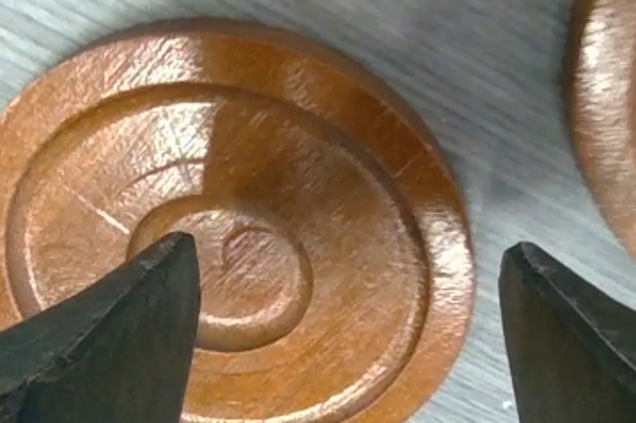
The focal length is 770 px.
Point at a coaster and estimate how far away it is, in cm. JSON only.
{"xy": [213, 131], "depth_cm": 14.9}
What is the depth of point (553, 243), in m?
0.166
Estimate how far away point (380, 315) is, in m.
0.165
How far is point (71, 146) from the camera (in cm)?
15.0
